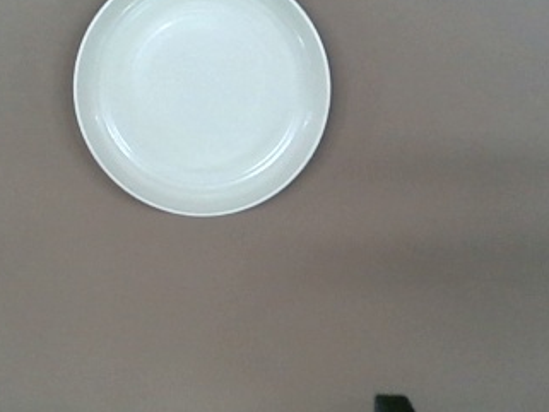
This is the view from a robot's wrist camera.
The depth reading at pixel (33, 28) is 50.3cm.
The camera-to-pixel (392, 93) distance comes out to 54.2cm.
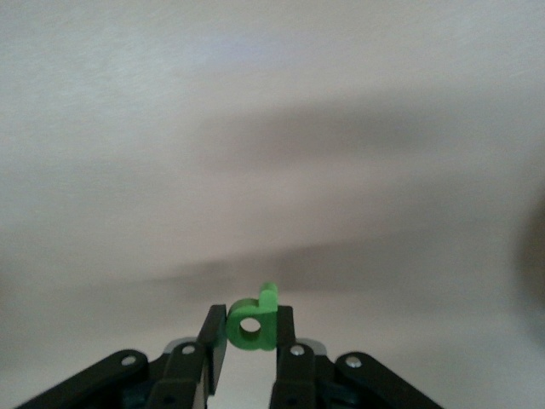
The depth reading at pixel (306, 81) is 17.5cm.
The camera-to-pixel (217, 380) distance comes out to 13.5cm.
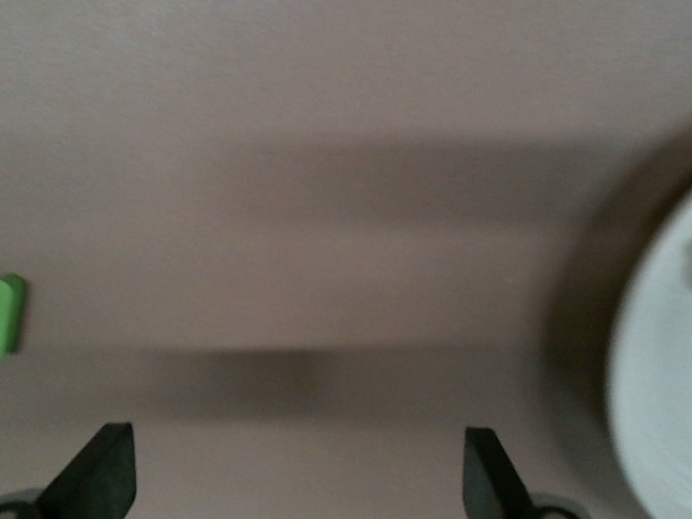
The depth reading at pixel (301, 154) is 19.5cm.
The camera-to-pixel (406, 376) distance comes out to 22.3cm.
